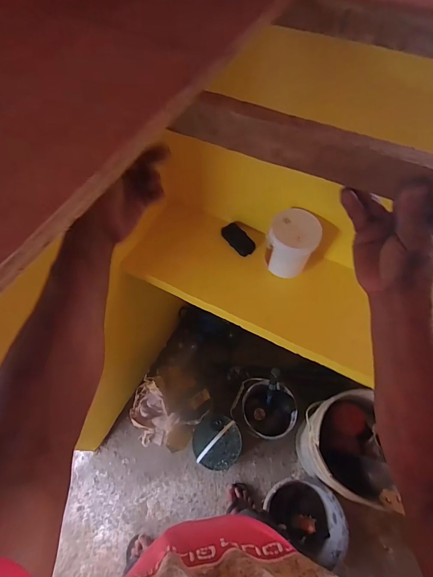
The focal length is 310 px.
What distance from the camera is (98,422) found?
126.0 centimetres

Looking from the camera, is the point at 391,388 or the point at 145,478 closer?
the point at 391,388

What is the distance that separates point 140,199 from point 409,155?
0.282 m

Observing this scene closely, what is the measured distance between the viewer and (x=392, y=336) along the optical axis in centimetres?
30.7

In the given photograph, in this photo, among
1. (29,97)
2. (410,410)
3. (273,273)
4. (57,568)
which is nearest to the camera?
(29,97)

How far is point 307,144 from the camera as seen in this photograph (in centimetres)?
27.4

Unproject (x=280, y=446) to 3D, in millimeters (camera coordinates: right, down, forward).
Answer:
(258, 639, 1240)

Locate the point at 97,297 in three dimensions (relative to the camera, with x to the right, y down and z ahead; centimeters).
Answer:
(-12.9, 1.0, 33.1)

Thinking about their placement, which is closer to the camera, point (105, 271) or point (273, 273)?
point (105, 271)

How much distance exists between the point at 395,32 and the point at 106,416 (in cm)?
141.2

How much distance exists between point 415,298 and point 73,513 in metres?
1.418

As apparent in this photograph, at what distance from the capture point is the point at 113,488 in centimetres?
119.7

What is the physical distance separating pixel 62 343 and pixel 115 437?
46.44 inches

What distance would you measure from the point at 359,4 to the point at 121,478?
149.3cm

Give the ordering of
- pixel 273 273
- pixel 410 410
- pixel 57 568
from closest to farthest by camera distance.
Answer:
pixel 410 410, pixel 273 273, pixel 57 568

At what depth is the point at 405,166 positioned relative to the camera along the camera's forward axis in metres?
0.250

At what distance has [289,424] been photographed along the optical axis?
116.3 centimetres

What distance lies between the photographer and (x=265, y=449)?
1.239 m

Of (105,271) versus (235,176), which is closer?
(105,271)

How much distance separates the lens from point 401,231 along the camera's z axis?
265mm

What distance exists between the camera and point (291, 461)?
1.220m

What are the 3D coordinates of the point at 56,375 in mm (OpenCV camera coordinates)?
(-151, 82, 289)

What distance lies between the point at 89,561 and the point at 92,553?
2.3cm
